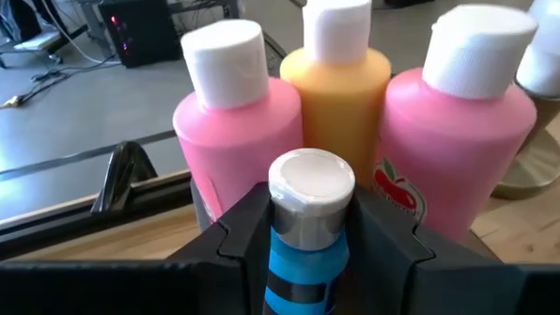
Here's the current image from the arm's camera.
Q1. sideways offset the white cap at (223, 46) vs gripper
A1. That's 2.7cm to the left.

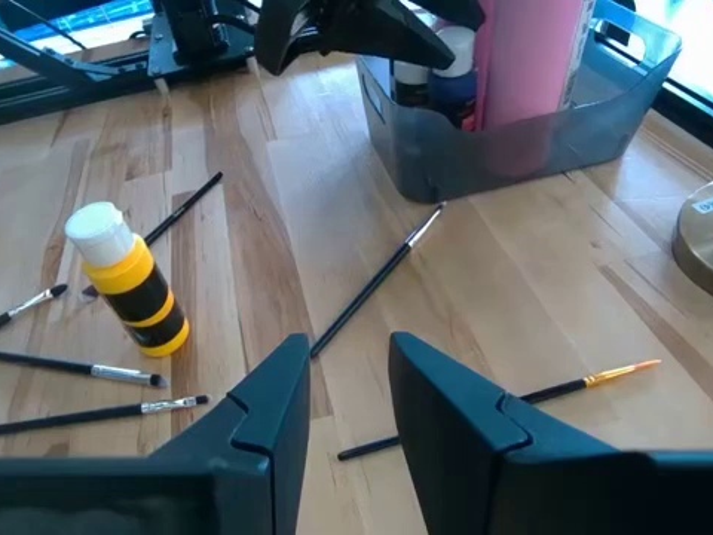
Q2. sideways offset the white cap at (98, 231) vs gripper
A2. That's 11.2cm to the left.

